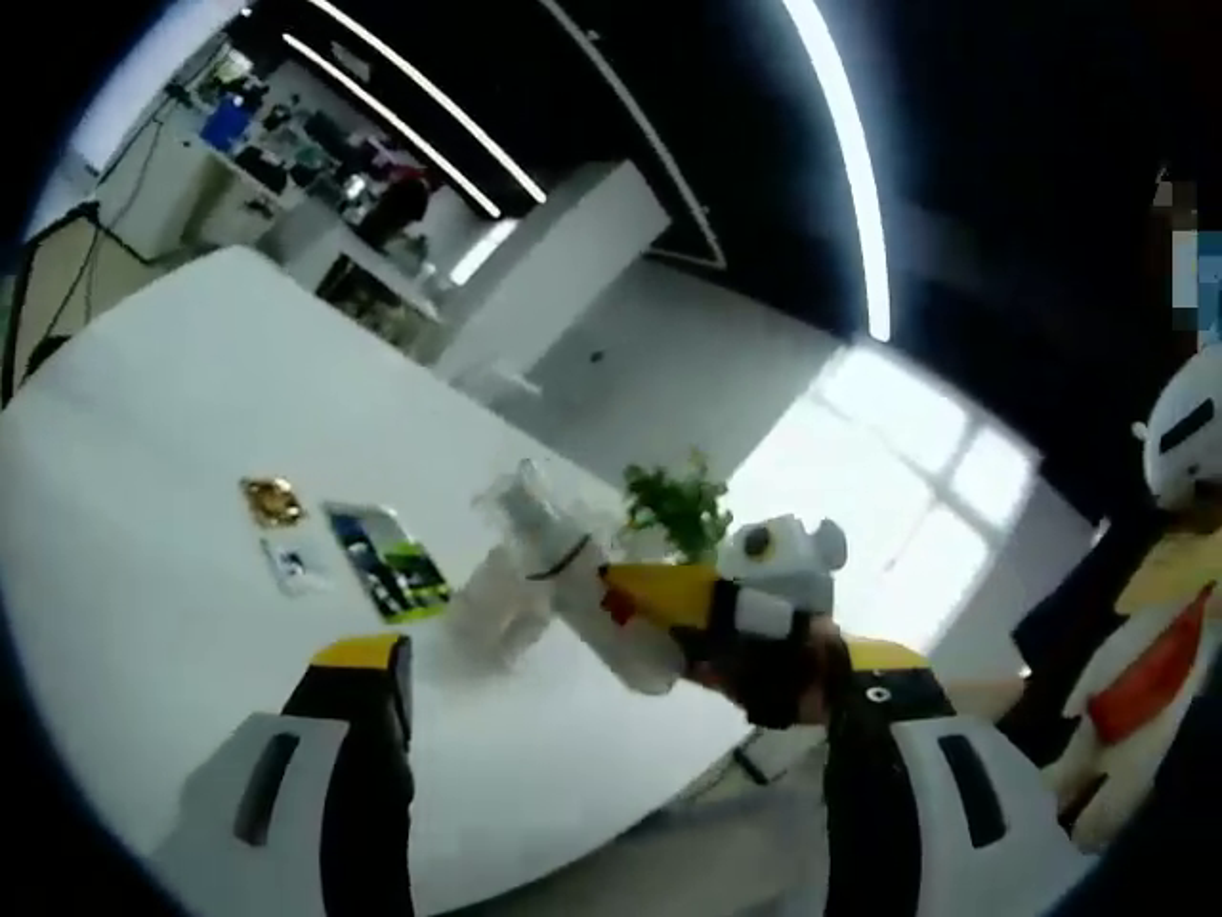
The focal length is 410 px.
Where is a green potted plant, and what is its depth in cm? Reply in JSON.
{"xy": [673, 505], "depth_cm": 111.9}
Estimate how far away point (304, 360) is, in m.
0.533
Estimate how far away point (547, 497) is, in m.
0.169
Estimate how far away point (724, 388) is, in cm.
300.8
